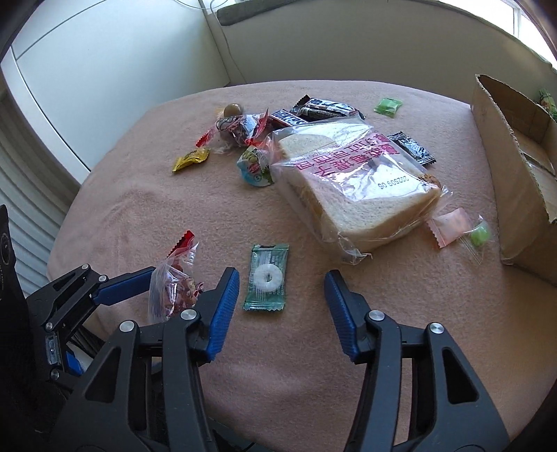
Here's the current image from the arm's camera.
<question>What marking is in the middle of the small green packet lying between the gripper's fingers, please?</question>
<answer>A pale, round ring shape</answer>
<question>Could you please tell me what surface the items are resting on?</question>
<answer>A light brown tabletop</answer>
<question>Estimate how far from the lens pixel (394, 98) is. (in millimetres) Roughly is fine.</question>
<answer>217 mm.</answer>
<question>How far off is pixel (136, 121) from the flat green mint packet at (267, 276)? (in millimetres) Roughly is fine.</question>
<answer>537 mm.</answer>
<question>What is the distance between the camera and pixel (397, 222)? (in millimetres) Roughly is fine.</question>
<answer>103 mm.</answer>
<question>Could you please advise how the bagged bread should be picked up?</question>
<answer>Gently, without squashing it</answer>
